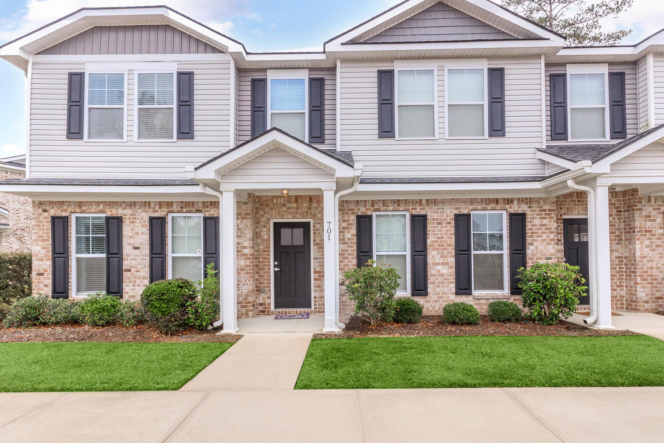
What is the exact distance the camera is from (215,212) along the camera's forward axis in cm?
852

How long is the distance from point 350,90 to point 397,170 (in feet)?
6.84

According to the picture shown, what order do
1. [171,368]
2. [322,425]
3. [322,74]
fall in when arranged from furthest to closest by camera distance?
[322,74] → [171,368] → [322,425]

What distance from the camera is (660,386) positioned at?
4.55 meters

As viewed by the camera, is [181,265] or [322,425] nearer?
[322,425]

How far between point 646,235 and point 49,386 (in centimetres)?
1154

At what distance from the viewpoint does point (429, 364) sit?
17.1 feet

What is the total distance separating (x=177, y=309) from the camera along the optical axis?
695 centimetres

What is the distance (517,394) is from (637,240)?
6641mm

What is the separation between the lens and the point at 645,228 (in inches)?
339

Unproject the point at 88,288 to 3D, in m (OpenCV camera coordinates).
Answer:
(-5.50, 1.52, 8.48)

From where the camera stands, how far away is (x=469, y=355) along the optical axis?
5.57m

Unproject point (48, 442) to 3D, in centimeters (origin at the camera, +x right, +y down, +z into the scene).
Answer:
(-260, 203, 344)

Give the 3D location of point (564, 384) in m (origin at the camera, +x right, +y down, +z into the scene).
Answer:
(2.82, 1.98, 4.57)

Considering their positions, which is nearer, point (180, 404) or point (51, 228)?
point (180, 404)

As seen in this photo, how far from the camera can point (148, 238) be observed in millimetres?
8461

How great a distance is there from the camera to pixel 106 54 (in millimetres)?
8344

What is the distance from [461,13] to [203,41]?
5821 millimetres

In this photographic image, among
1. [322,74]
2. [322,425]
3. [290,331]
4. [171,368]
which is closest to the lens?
[322,425]

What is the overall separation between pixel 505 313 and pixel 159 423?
6.51 meters

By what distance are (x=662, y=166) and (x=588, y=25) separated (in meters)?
11.3

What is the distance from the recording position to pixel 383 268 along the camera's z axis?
7.93 metres
